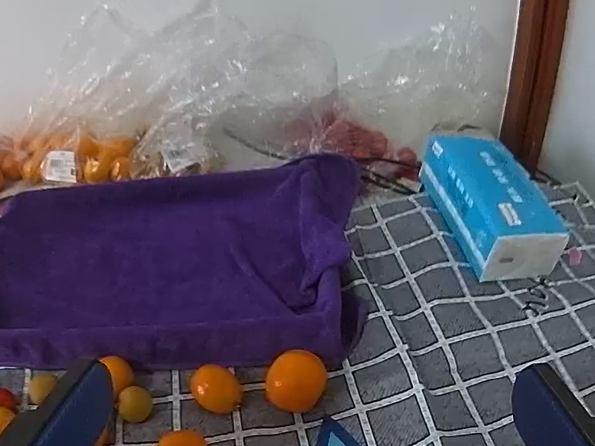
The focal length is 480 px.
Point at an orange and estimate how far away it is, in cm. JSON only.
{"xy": [296, 376], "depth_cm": 29.3}
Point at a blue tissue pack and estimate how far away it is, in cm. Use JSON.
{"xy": [501, 220], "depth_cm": 36.9}
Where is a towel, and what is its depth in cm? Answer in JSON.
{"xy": [211, 269], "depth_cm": 41.1}
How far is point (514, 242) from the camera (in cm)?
36.5
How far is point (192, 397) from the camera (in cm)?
31.4
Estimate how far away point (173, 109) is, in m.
0.496
